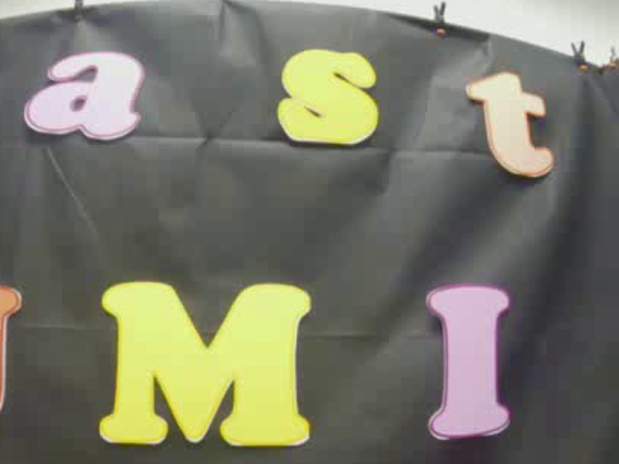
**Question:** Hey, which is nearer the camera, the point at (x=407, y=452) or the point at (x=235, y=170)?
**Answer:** The point at (x=407, y=452).

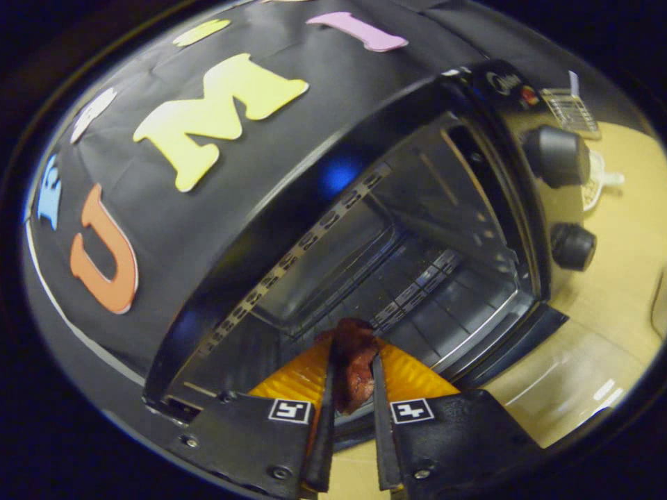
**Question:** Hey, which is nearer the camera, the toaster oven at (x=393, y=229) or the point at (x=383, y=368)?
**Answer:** The point at (x=383, y=368).

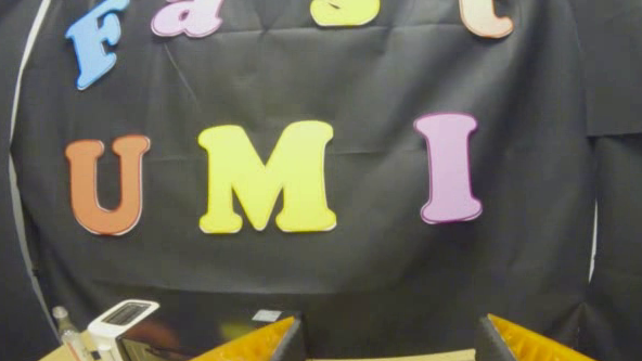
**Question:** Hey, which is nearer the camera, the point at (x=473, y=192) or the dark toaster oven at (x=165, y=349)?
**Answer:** The dark toaster oven at (x=165, y=349).

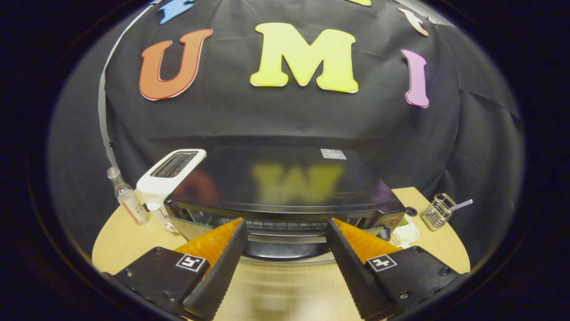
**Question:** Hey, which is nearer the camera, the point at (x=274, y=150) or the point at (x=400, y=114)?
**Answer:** The point at (x=274, y=150).

